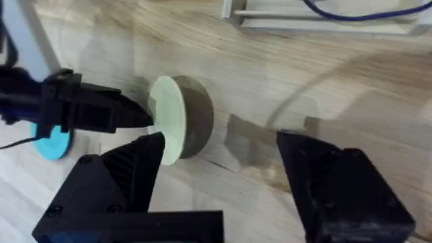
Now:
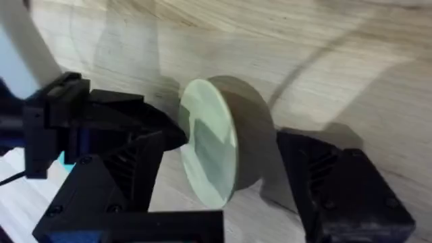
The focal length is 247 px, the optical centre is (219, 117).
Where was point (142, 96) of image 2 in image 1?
[120, 90]
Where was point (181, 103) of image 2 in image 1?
[150, 95]
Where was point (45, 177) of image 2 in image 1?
[49, 135]
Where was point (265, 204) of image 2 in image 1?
[207, 165]
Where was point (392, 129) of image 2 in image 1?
[279, 107]
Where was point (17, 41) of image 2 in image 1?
[39, 41]
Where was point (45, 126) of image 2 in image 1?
[55, 99]
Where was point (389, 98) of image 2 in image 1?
[277, 89]
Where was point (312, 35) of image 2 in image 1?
[235, 50]
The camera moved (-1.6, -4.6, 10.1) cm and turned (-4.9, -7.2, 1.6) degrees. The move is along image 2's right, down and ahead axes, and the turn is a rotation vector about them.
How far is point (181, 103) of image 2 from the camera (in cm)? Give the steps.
Match in image 1: (150, 95)
Lens distortion: small
With the camera's turn undone = (150, 95) rotated by (4.9, 7.2, -1.6) degrees = (181, 76)
Parallax in y = 76 - 103 = -27 px
Pixels from centre = 76 - 117 = -41 px
Depth = (focal length * move down - pixels from centre * move ahead) / parallax = (247 * (-4.6) - (-41) * 10.1) / (-27) = (-1136.2 - (-414.1)) / (-27) = -722.1 / (-27) = 26.7 cm
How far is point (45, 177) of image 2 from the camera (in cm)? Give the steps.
Match in image 1: (49, 135)
Lens distortion: small
With the camera's turn undone = (49, 135) rotated by (4.9, 7.2, -1.6) degrees = (92, 117)
Parallax in y = 117 - 177 = -60 px
Pixels from centre = 117 - 117 = 0 px
Depth = (focal length * move down - pixels from centre * move ahead) / parallax = (247 * (-4.6) - 0 * 10.1) / (-60) = (-1136.2 - 0) / (-60) = -1136.2 / (-60) = 18.9 cm
